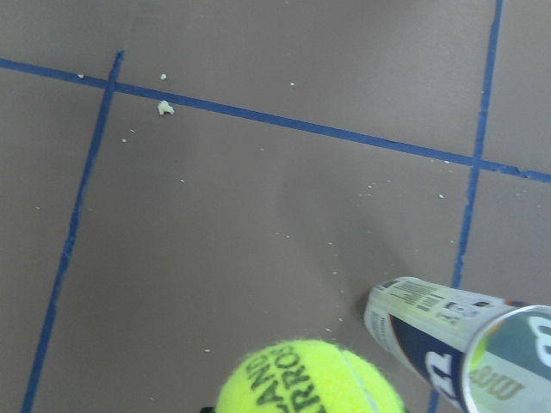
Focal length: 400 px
Looking at this photo, what's the depth of point (453,136) (inches)?
Close to 17.2 in.

What depth does the camera see point (344,280) at (inches)?
16.4 in or so.

Please report the distance between the lens and point (235,334). I need it in inches.
Close to 16.0 in.

